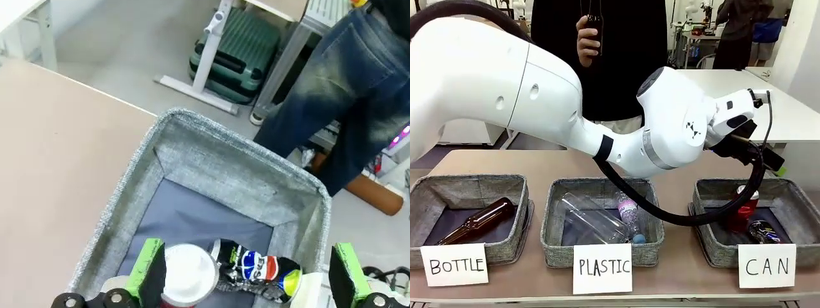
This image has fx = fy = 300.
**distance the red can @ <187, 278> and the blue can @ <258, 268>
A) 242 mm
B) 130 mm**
B

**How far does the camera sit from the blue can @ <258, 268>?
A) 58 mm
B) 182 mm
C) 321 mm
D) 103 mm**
C

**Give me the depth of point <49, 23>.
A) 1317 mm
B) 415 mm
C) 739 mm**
C

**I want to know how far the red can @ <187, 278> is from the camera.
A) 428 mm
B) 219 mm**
B

